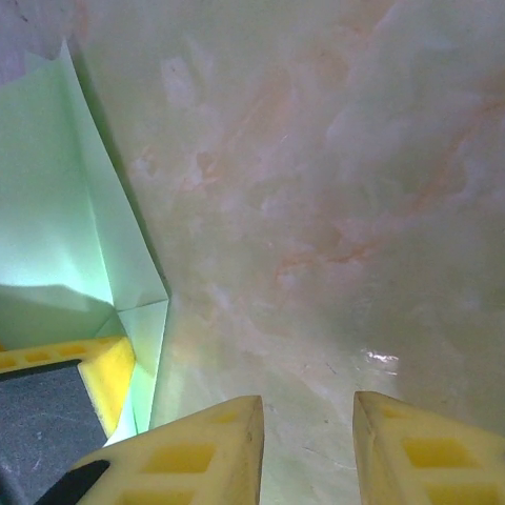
the pale green paper at [58, 268] horizontal side vs hand	Left.
TCP to the pale green paper at [58, 268] along tool axis	86 mm.
